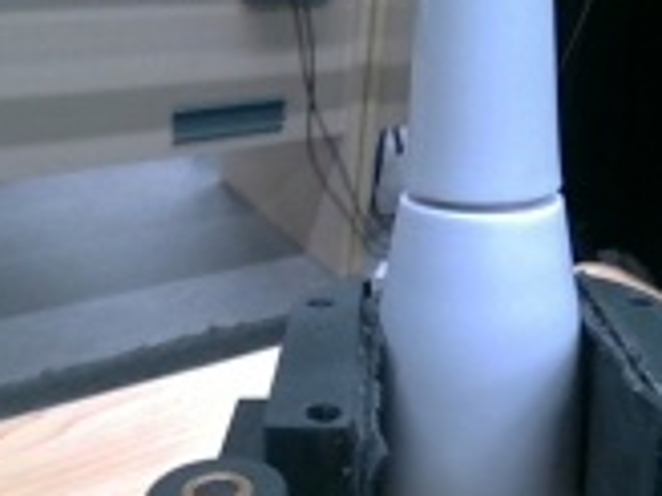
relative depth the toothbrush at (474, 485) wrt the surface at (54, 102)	-1.28 m
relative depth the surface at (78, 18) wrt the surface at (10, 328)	-0.22 m
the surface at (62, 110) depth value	1.38 m
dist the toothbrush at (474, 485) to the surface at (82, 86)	1.37 m
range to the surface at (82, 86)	1.38 m
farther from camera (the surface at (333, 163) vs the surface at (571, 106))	The surface at (333, 163)
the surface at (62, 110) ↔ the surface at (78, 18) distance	0.14 m
